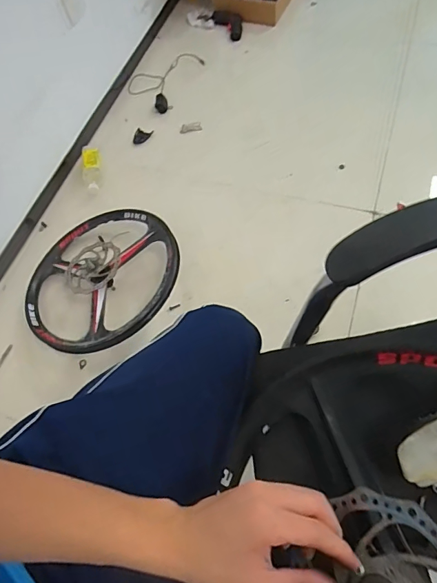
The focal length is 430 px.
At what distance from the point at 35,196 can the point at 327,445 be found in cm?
112.5

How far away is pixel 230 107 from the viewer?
4.804 feet

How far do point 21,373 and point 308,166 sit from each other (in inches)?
38.77

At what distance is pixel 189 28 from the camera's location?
1.731 m

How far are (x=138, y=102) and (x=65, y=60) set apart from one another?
0.868 ft

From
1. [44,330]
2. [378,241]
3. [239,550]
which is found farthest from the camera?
[44,330]

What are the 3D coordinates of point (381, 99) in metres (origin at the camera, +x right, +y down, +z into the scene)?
(0.540, -0.636, 1.422)

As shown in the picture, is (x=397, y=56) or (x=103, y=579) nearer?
(x=103, y=579)

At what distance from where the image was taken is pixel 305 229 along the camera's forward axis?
3.576 feet

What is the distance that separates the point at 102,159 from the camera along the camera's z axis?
1372mm

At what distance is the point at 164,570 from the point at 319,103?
141.6 cm

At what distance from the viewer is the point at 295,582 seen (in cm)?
31.4

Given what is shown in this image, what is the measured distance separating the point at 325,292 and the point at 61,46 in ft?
4.178

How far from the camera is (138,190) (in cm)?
132.6

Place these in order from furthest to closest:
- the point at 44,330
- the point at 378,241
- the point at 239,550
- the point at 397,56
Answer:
1. the point at 397,56
2. the point at 44,330
3. the point at 378,241
4. the point at 239,550

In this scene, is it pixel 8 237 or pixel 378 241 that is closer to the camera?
pixel 378 241

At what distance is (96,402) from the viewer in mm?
461

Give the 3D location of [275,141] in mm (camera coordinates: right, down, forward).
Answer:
(182, -480, 1375)

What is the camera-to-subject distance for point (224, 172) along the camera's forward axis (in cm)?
134.8

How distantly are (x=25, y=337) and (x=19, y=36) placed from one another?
819 millimetres

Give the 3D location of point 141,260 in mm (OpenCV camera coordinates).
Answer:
(-220, -88, 1230)

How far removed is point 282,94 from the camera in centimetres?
146.5

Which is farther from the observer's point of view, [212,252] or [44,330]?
[212,252]
